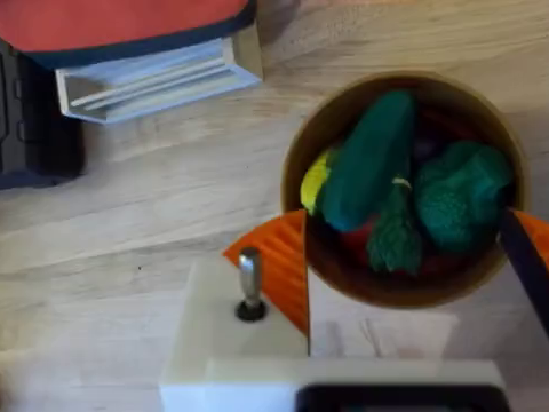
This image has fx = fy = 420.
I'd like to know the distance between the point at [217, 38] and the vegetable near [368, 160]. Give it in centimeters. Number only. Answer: 16.2
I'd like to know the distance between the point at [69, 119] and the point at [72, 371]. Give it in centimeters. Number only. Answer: 27.2
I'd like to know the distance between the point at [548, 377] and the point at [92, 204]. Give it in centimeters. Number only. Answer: 44.5
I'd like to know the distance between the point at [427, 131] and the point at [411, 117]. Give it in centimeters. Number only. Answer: 3.8
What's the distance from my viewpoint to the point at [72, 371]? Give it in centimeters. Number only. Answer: 47.3
